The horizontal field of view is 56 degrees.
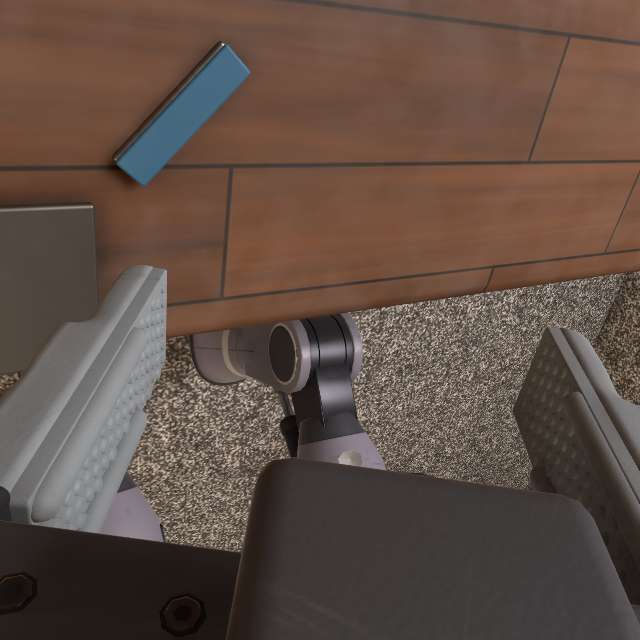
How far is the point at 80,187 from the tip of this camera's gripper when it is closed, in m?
0.188

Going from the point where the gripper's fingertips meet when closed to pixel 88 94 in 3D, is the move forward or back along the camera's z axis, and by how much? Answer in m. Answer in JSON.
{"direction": "forward", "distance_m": 0.108}

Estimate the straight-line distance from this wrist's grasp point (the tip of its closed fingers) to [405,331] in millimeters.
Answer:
1416

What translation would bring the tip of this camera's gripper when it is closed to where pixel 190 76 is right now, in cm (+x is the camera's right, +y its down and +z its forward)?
(-6.7, -11.8, 12.1)

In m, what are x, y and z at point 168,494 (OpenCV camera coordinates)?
(-0.367, 0.423, 1.470)

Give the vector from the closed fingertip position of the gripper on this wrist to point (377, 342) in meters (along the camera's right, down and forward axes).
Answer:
(0.137, 0.051, 1.372)

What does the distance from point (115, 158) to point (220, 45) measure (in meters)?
0.071

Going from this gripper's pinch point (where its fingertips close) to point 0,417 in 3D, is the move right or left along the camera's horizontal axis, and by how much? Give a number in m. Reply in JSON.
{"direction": "left", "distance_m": 0.059}

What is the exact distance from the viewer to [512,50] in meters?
0.359

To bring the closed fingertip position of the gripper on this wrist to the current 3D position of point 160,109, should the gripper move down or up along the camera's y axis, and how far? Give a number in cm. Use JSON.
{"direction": "up", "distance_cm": 10.3}

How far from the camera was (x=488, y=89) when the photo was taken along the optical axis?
36.6 cm

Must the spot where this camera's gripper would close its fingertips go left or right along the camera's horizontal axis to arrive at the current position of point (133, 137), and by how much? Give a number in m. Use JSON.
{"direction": "left", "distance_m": 0.094}

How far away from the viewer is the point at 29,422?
0.097 meters

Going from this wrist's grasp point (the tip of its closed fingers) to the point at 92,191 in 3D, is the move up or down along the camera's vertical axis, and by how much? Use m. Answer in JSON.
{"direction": "up", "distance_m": 0.067}

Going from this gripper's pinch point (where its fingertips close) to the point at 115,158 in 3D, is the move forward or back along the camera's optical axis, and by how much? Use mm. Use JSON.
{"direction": "forward", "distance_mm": 125}

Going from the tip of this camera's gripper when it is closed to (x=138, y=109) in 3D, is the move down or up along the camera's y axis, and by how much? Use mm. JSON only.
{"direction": "up", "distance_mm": 103}

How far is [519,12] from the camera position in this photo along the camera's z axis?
1.139 feet

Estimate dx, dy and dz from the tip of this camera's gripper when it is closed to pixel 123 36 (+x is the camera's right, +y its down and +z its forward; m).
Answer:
(-0.092, -0.128, 0.103)

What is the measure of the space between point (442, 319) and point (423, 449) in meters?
0.498
